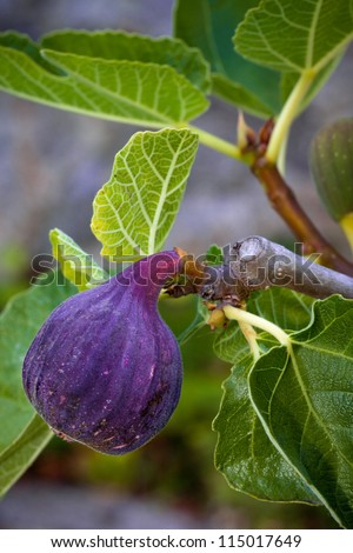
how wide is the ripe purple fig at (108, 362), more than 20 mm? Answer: yes
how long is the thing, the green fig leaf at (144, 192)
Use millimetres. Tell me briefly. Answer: Approximately 46 mm.
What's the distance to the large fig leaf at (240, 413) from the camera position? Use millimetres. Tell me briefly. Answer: It's 386 mm away.
